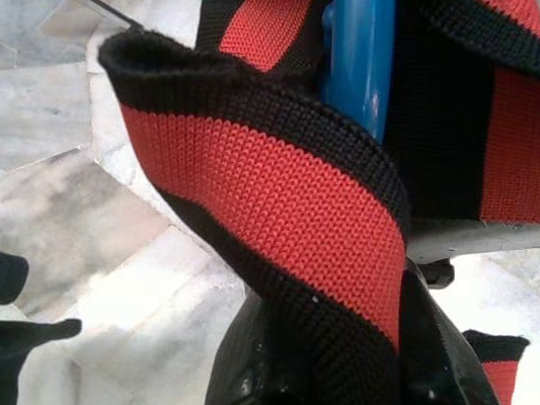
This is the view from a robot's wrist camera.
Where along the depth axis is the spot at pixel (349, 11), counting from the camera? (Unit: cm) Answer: It's about 6.3 centimeters away.
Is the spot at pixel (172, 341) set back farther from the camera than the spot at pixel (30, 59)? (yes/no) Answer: no
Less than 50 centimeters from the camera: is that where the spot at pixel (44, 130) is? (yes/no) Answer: no
